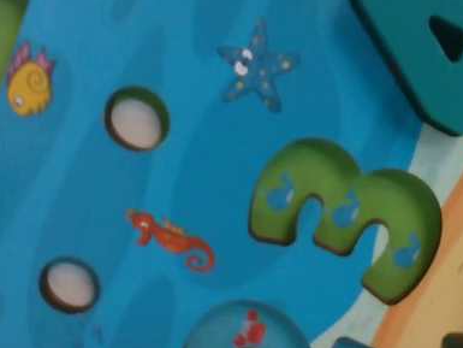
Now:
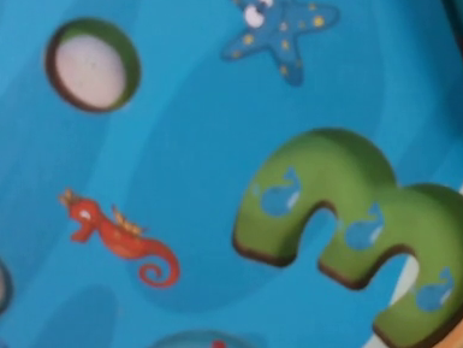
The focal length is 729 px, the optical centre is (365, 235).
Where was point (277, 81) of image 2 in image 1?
[263, 111]
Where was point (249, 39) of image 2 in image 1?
[240, 84]
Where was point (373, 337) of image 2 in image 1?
[363, 291]
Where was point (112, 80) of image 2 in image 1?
[151, 127]
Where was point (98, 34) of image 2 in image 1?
[138, 97]
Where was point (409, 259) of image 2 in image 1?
[380, 227]
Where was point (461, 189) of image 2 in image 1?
[409, 169]
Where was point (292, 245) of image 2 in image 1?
[293, 228]
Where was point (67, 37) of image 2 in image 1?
[118, 103]
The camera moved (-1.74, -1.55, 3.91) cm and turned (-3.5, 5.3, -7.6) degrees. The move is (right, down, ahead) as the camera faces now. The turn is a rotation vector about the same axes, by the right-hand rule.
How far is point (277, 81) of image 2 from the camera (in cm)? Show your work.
In image 1: (263, 111)
Lens distortion: small
Without the rotation = (263, 111) rotated by (3.5, -5.3, 7.6) degrees = (212, 45)
Parallax in x = 212 - 277 = -65 px
Pixels from centre = 212 - 365 = -153 px
Depth = (focal length * move right - pixels from centre * move ahead) / parallax = (729 * (-1.74) - (-153) * 3.91) / (-65) = (-1268.46 - (-598.23)) / (-65) = -670.23 / (-65) = 10.3 cm
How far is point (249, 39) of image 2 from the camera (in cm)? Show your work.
In image 1: (240, 84)
Lens distortion: small
Without the rotation = (240, 84) rotated by (3.5, -5.3, 7.6) degrees = (192, 13)
Parallax in x = 192 - 249 = -57 px
Pixels from centre = 192 - 365 = -173 px
Depth = (focal length * move right - pixels from centre * move ahead) / parallax = (729 * (-1.74) - (-173) * 3.91) / (-57) = (-1268.46 - (-676.43)) / (-57) = -592.03 / (-57) = 10.4 cm
